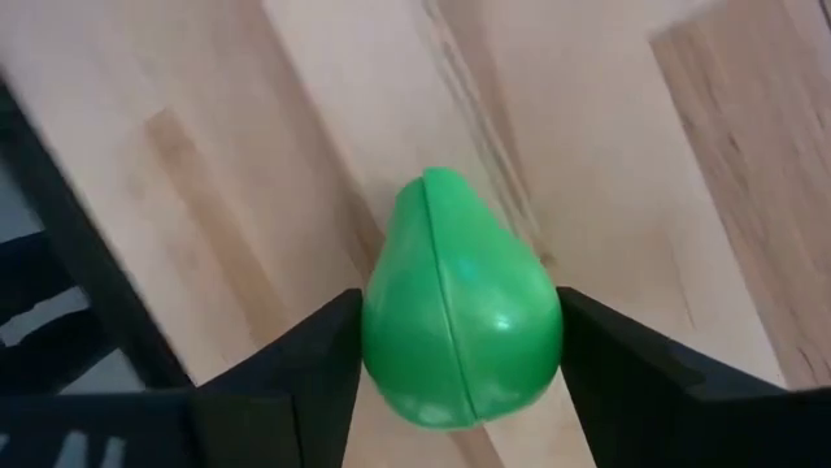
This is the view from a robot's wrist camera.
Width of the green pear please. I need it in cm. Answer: 4.7
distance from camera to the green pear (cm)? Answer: 8.3
